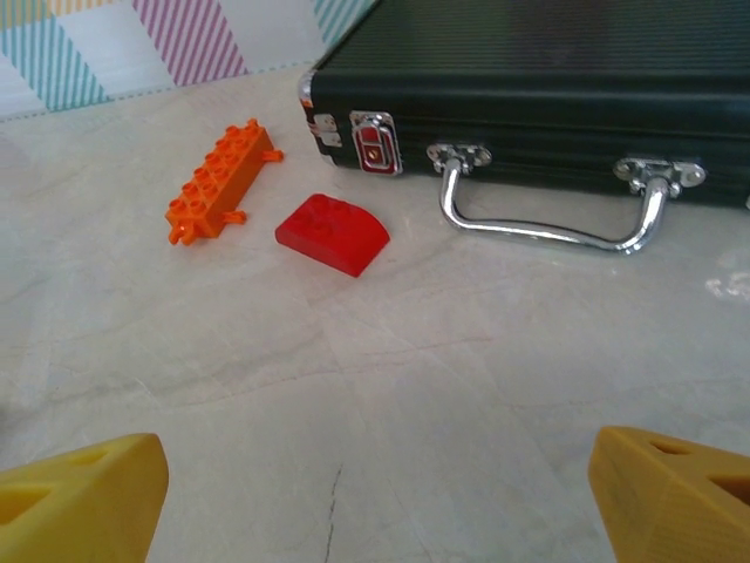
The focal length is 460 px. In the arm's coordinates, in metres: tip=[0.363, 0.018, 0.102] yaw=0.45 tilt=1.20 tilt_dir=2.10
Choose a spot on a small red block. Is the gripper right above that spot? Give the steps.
Small red block: pixel (334, 232)
Spot straight below the gripper: (429, 555)
Error right in the picture ≈ -0.037 m
Error up in the picture ≈ 0.152 m
Picture right, in the arm's axes = (cos(yaw), sin(yaw)) = (cos(0.45), sin(0.45)) = (0.900, 0.435)
Picture up, in the arm's axes = (-sin(yaw), cos(yaw)) = (-0.435, 0.900)
Move = error right × picture right + error up × picture up = -0.037 × (0.900, 0.435) + 0.152 × (-0.435, 0.900) = (-0.099, 0.121) m
Target = tip + move = (0.363, 0.018) + (-0.099, 0.121) = (0.264, 0.139) m
Length of the move = √((-0.099)² + 0.121²) = 0.156 m
Lined up (within 0.02 m)? 0.156 ≥ 0.02, so no
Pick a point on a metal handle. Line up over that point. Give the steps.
Metal handle: pixel (545, 229)
Spot straight below the gripper: (429, 555)
Error right in the picture ≈ 0.071 m
Error up in the picture ≈ 0.136 m
Picture right, in the arm's axes = (cos(yaw), sin(yaw)) = (cos(0.45), sin(0.45)) = (0.900, 0.435)
Picture up, in the arm's axes = (-sin(yaw), cos(yaw)) = (-0.435, 0.900)
Move = error right × picture right + error up × picture up = 0.071 × (0.900, 0.435) + 0.136 × (-0.435, 0.900) = (0.005, 0.153) m
Target = tip + move = (0.363, 0.018) + (0.005, 0.153) = (0.368, 0.171) m
Length of the move = √(0.005² + 0.153²) = 0.153 m
Lined up before moving (within 0.02 m)? 0.153 ≥ 0.02, so no
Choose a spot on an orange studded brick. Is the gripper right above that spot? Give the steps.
Orange studded brick: pixel (220, 181)
Spot straight below the gripper: (429, 555)
Error right in the picture ≈ -0.117 m
Error up in the picture ≈ 0.218 m
Picture right, in the arm's axes = (cos(yaw), sin(yaw)) = (cos(0.45), sin(0.45)) = (0.900, 0.435)
Picture up, in the arm's axes = (-sin(yaw), cos(yaw)) = (-0.435, 0.900)
Move = error right × picture right + error up × picture up = -0.117 × (0.900, 0.435) + 0.218 × (-0.435, 0.900) = (-0.200, 0.145) m
Target = tip + move = (0.363, 0.018) + (-0.200, 0.145) = (0.163, 0.163) m
Length of the move = √((-0.200)² + 0.145²) = 0.247 m
Lined up (within 0.02 m)? 0.247 ≥ 0.02, so no
